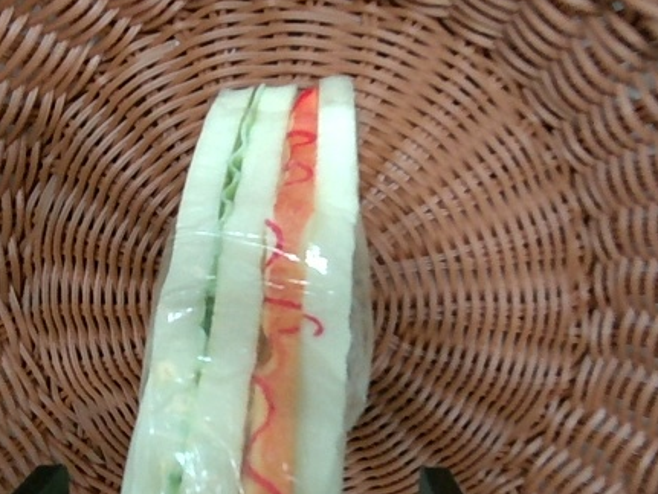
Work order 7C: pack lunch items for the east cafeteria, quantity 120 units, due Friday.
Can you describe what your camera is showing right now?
I'm looking down at a sandwich in clear plastic wrap, lying on brown woven wicker. It has white bread with a green layer and an orange-red layer between the slices. Two dark tips show at the bottom edge of the view.
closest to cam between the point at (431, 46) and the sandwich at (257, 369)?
sandwich at (257, 369)
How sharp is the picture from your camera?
The picture is a little soft and grainy, but the main shapes are still clear.
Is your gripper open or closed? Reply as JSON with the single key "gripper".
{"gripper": "open"}
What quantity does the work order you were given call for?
The work order calls for 120 units.
